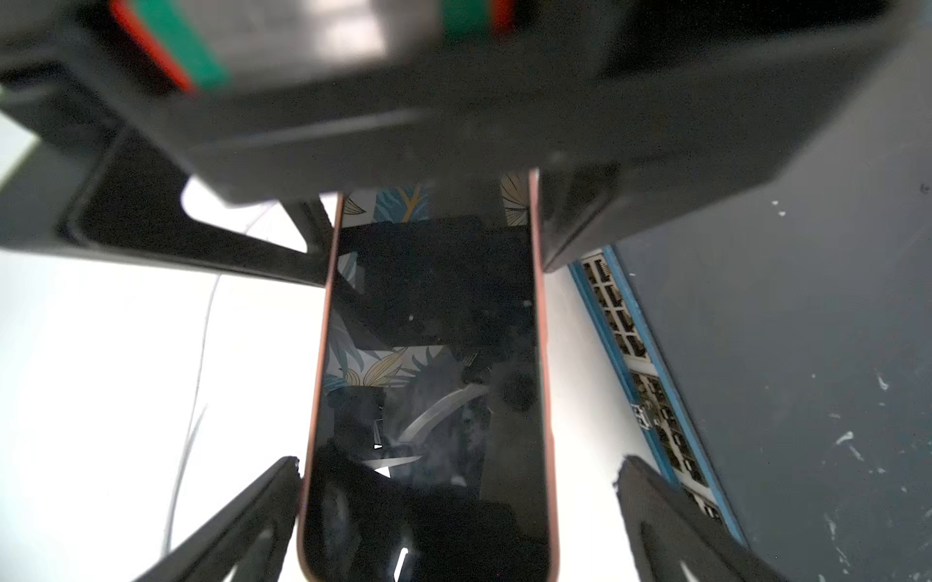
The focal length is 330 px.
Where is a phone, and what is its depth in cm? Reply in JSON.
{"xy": [428, 500], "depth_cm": 8.9}
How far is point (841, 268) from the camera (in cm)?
17.7
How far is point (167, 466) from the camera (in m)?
0.173
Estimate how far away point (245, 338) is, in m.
0.183
